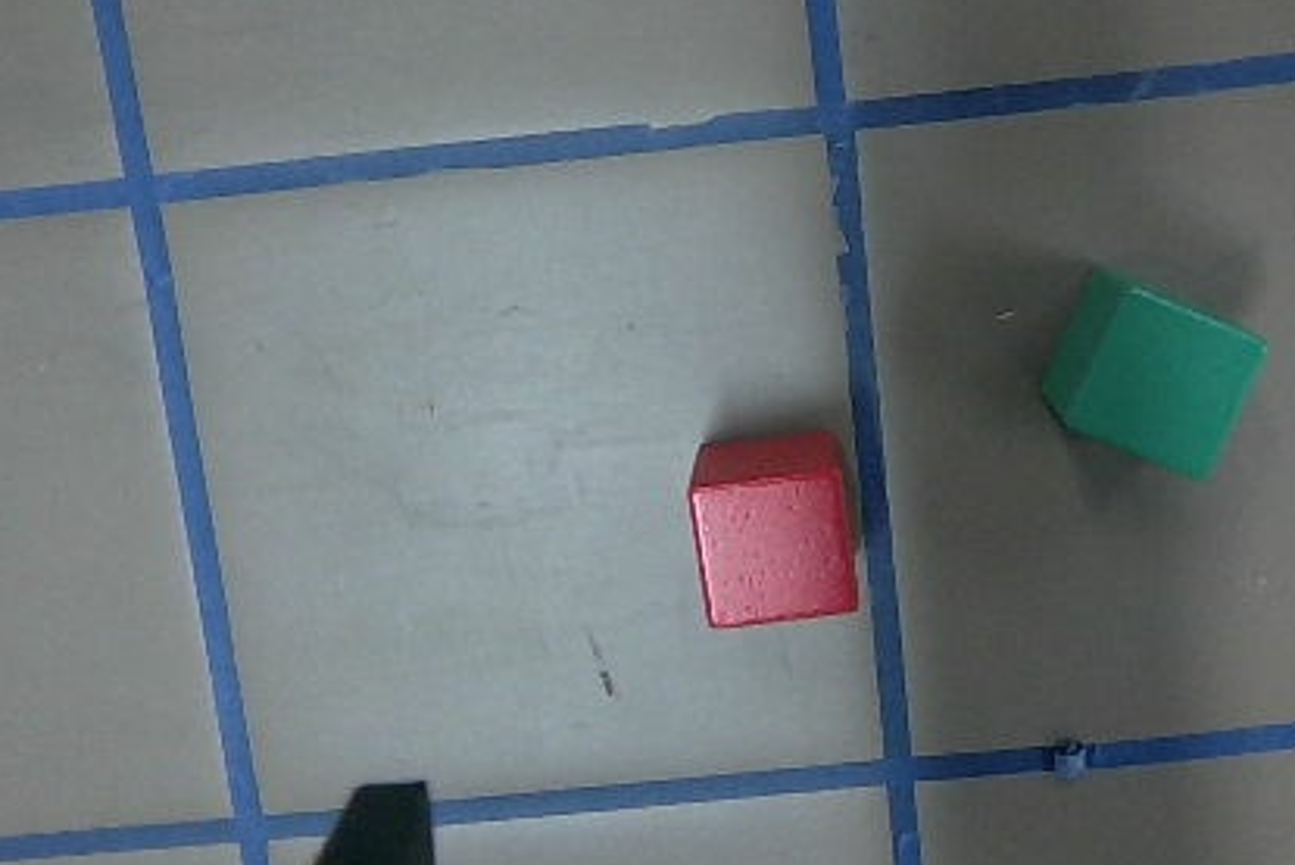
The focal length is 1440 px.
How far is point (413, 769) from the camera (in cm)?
53.2
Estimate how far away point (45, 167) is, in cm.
49.6
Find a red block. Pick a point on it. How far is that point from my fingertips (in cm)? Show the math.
Where the fingertips would meet: pixel (862, 804), depth ≈ 16.0 cm
Red block: pixel (766, 498), depth ≈ 45.7 cm
Ahead = object depth − fingertip depth = 45.7 − 16.0 = 29.7 cm
Right of the fingertips ≈ -0.9 cm
Down from the fingertips ≈ 1.1 cm
Straight-line distance = √(ahead² + right² + down²) = √(29.7² + (-0.9)² + 1.1²) = 29.7 cm
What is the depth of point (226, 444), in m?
0.51
